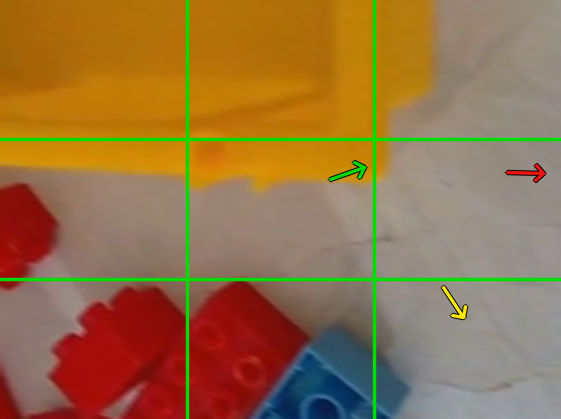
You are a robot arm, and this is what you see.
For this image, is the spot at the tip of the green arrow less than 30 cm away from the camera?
Yes
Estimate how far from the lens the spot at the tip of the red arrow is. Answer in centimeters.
20.9 cm
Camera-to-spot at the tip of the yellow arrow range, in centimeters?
22.7 cm
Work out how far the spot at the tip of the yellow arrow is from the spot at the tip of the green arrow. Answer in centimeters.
9.6 cm
